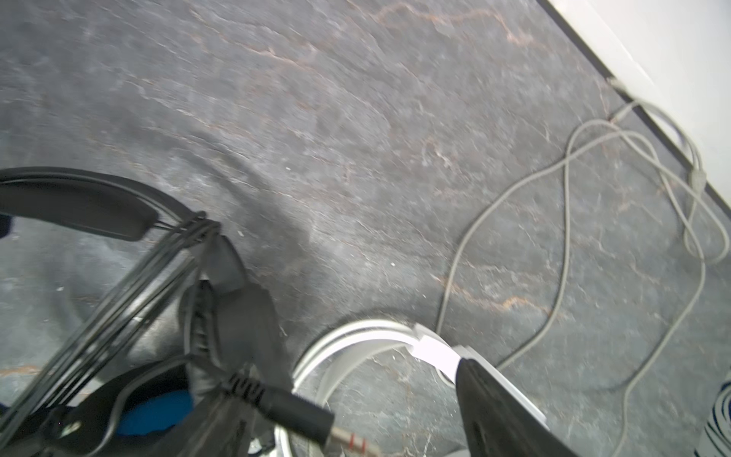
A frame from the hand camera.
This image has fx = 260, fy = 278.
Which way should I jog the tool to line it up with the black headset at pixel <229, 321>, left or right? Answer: left
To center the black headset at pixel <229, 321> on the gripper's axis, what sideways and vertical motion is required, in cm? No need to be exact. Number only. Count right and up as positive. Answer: -8, -3
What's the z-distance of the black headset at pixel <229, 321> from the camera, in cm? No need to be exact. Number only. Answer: 15
